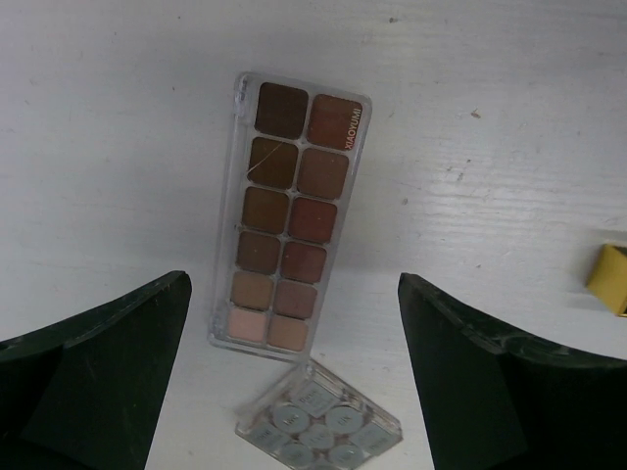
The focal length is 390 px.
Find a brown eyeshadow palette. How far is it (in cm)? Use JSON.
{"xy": [299, 131], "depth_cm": 15.6}
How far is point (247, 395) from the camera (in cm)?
21.9
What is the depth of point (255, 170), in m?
0.164
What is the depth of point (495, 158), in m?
0.155
